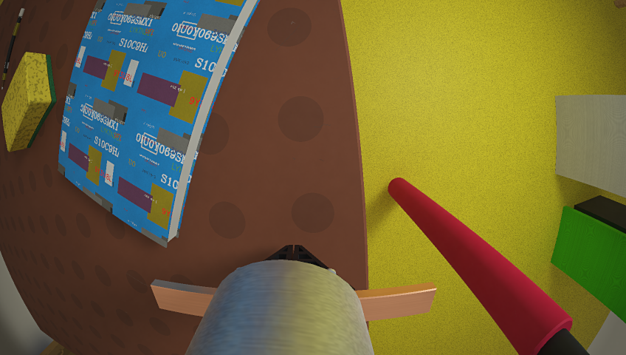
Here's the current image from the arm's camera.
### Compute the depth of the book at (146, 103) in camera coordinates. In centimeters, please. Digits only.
12.1

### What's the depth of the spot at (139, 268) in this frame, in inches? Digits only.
6.6

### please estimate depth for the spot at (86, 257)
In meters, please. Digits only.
0.173

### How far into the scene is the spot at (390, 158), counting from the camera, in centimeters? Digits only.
96.1

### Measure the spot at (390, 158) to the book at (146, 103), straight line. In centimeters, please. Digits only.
93.6

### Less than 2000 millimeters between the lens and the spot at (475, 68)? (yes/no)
Yes.

